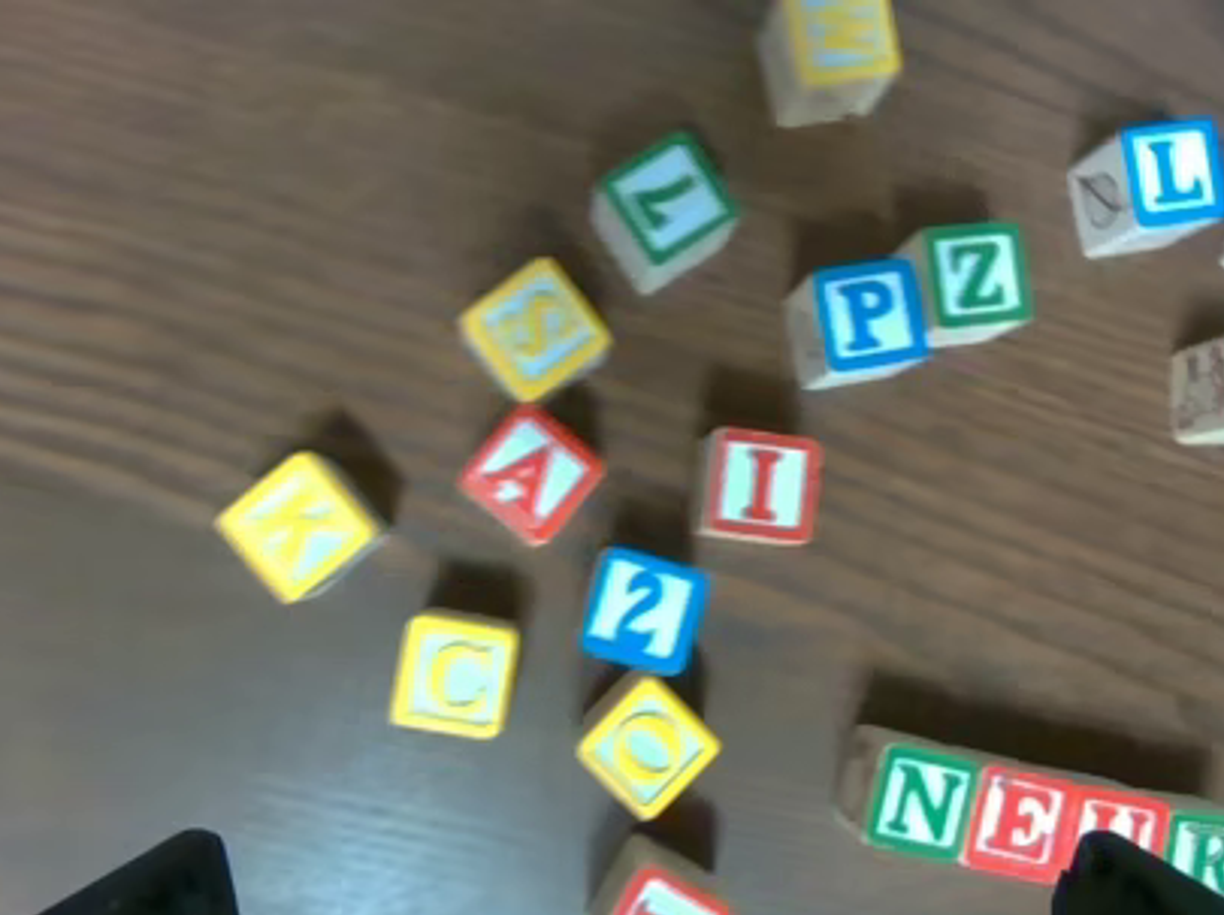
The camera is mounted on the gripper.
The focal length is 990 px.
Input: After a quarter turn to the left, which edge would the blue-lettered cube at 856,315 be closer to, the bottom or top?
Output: Top
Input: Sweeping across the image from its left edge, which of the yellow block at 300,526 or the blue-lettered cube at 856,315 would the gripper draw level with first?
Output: The yellow block
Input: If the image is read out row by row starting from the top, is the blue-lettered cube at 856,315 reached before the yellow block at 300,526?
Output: Yes
